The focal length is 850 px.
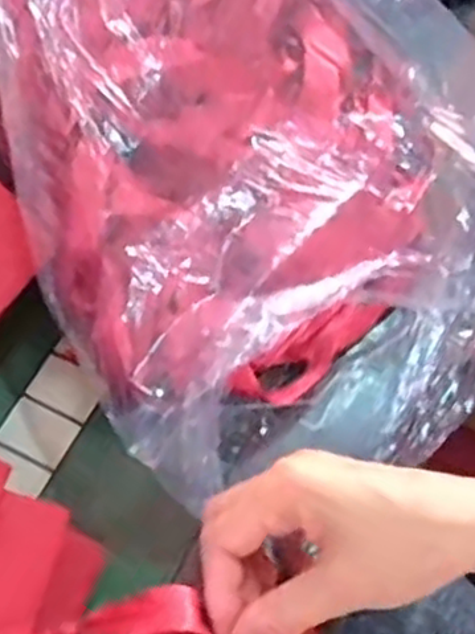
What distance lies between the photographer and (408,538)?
346 millimetres

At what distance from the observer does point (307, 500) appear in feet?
1.137

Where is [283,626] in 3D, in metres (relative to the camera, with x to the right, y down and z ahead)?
(0.019, 0.127, 0.347)

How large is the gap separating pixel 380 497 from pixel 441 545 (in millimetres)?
31

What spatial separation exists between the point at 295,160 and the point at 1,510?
0.241m

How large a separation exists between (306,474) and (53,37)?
0.844ft

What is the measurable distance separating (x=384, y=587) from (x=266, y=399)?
0.129 m

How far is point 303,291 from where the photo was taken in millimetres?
422

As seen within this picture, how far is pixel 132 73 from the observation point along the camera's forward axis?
435mm

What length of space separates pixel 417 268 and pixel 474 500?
0.539 ft

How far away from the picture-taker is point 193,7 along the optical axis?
0.464 m

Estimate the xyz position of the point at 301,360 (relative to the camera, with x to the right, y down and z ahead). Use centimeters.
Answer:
(3.6, 2.5, 48.9)

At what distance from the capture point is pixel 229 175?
1.522 feet

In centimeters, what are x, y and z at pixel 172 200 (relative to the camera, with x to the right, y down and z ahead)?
(-3.6, -6.3, 46.0)

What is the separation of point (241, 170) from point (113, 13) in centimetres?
10.5

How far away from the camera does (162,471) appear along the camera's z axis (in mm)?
423

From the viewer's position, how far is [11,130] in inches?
17.64

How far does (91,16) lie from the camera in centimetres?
44.5
